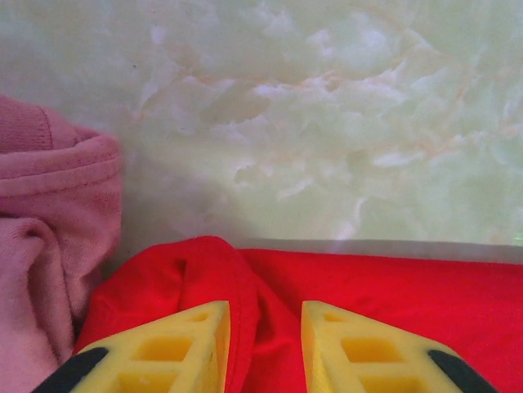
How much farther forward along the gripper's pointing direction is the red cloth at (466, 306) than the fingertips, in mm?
50
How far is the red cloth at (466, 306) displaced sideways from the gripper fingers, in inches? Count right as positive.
4.1
